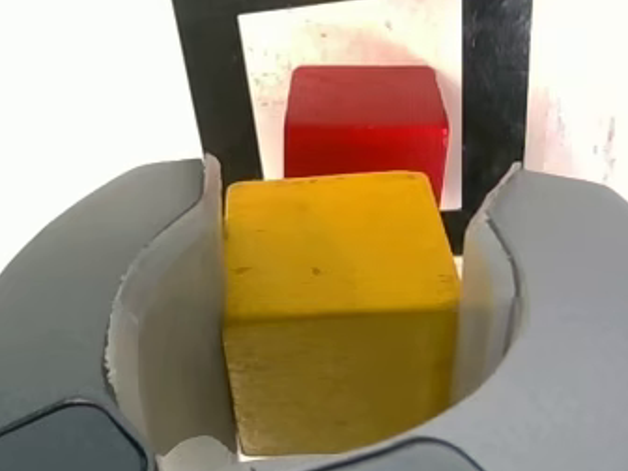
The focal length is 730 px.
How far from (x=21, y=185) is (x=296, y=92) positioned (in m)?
0.104

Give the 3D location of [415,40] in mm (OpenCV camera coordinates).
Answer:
(28, -54, 208)

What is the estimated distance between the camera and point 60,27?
0.207 meters

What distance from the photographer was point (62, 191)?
0.238m

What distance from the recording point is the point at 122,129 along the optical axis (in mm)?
225

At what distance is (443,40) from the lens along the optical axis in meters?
0.208

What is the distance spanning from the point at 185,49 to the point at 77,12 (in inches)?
1.30

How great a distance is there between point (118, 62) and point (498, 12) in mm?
108

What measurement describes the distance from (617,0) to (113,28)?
138 millimetres

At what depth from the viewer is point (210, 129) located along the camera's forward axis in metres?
0.225

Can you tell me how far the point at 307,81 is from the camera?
0.668 feet

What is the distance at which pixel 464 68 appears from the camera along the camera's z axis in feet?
0.697

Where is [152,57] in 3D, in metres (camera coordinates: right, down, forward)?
(-0.048, -0.053, 0.212)

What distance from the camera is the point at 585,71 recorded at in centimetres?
21.2

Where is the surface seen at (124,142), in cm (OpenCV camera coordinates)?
(-6.1, -3.0, 22.8)

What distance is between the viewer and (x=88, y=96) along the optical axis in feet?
0.718
